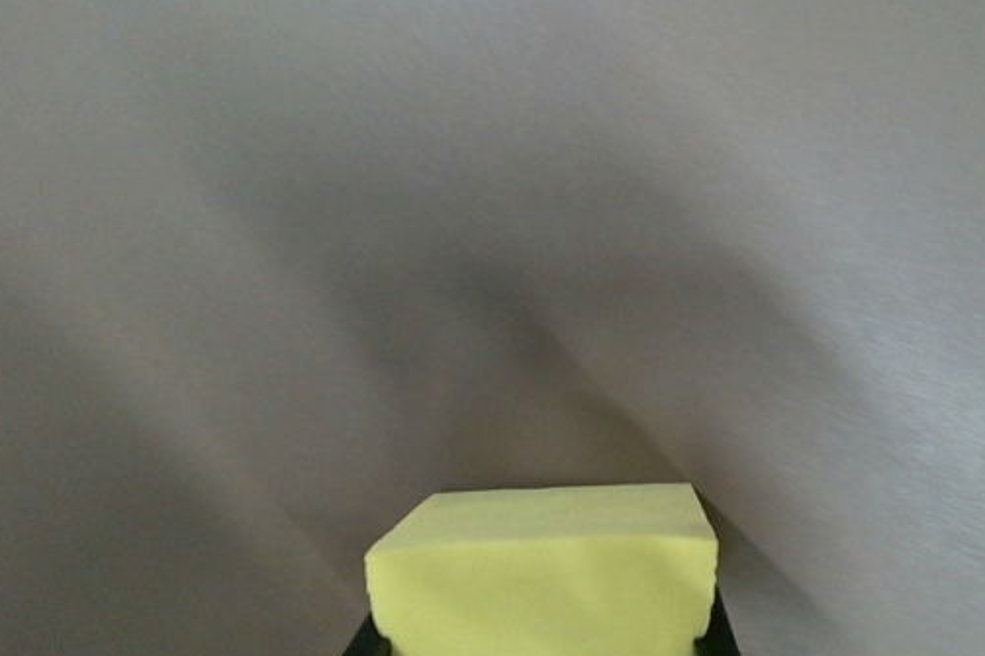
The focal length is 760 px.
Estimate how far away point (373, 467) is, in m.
0.196
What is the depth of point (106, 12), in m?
0.201
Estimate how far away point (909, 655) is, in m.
0.177
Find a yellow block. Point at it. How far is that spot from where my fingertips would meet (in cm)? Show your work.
Where the fingertips would meet: pixel (552, 615), depth ~ 16.4 cm
Yellow block: pixel (543, 615), depth ~ 13.0 cm
Forward = object depth - fingertip depth = 13.0 - 16.4 = -3.4 cm
Right of the fingertips ~ 0.1 cm
Down from the fingertips ~ -1.2 cm
Distance = sqrt(forward**2 + right**2 + down**2) = sqrt((-3.4)**2 + 0.1**2 + (-1.2)**2) = 3.6 cm
